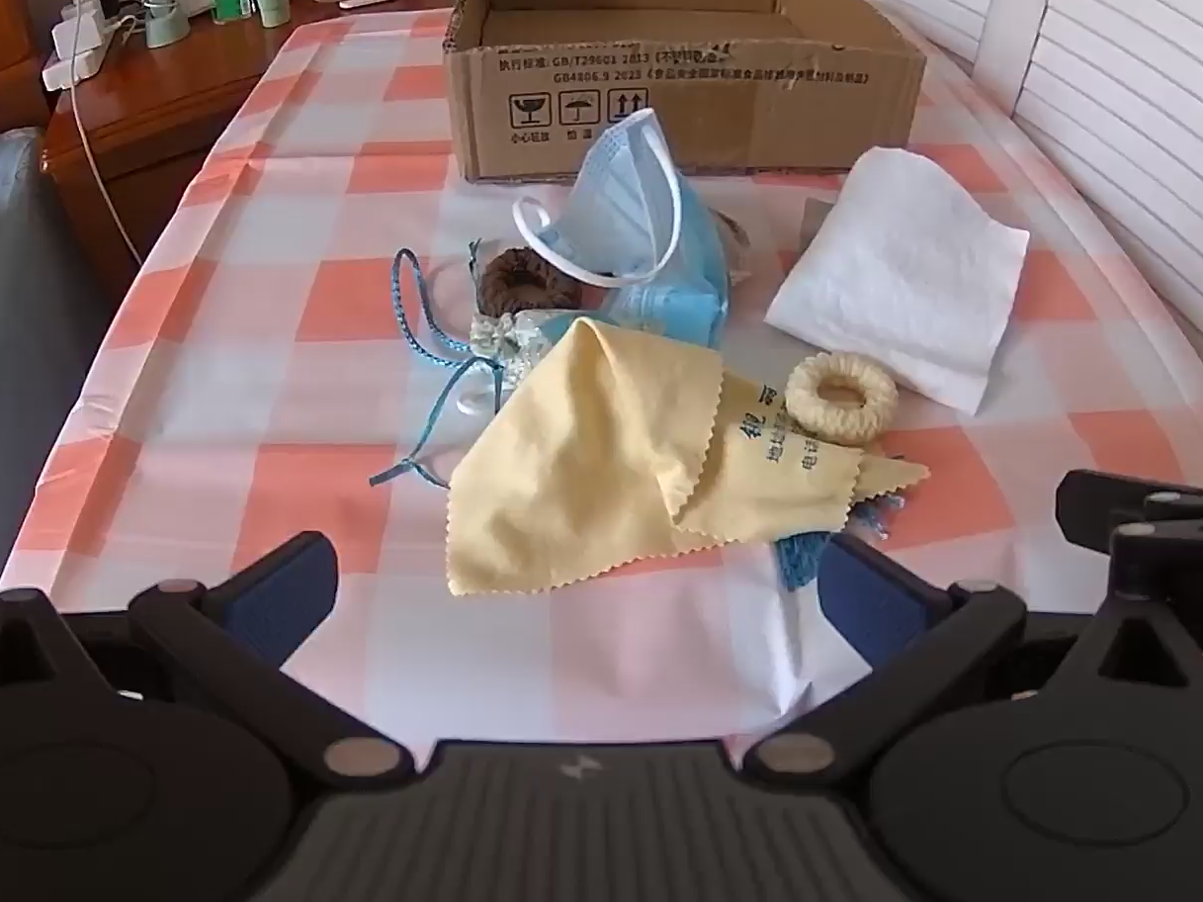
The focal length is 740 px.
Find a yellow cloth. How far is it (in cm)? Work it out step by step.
Pixel: (628, 448)
Edge pixels: (617, 328), (663, 554)
Apparent size = √((663 − 617)² + (554 − 328)²) = 231 px
True size ≈ 7.6 cm
Depth = focal length × true size / apparent size = 740 × 7.6 / 231 = 24.3 cm
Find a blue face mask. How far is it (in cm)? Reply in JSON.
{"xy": [634, 233], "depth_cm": 25.2}
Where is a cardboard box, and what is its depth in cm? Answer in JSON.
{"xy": [760, 59], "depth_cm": 33.6}
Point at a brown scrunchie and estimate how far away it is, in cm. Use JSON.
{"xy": [518, 283], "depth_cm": 31.2}
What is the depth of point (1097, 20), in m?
0.398
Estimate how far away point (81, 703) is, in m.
0.057
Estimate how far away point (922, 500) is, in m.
0.239
